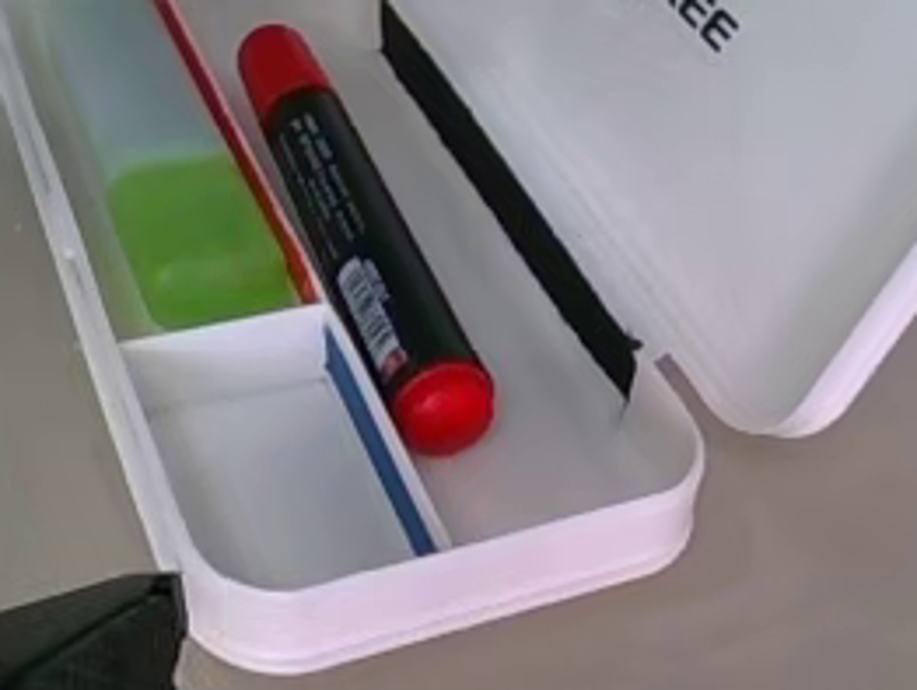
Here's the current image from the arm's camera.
[request] Want the lid closer to the image centre? Push it from which side, right or left?
[reply] right
[request] From the camera's view, the space between the lid and the pale green marker near <194, 236> lies on which side of the pale green marker near <194, 236>, left or right?
[reply] right
[request] If the photo were rotated 180 degrees, which side would the pale green marker near <194, 236> end up on, left or right?
[reply] right
